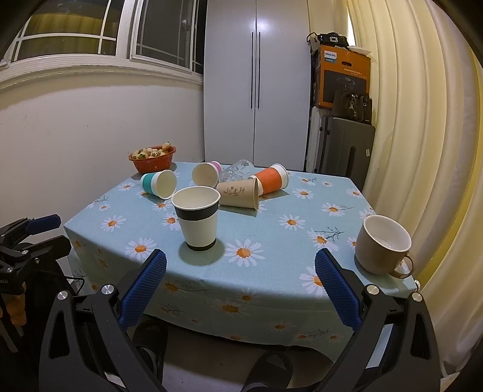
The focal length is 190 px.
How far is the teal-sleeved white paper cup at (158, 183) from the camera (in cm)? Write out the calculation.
Actual span ≈ 7.0 cm
Endpoints: (156, 171), (162, 199)
Span in the image = √((162 − 156)² + (199 − 171)²) = 29 px
Distance from the camera = focal length × actual span / span in the image = 190 × 7.0 / 29 = 45.9 cm
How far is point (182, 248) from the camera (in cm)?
30.4
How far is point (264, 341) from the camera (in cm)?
32.4
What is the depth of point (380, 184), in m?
1.004
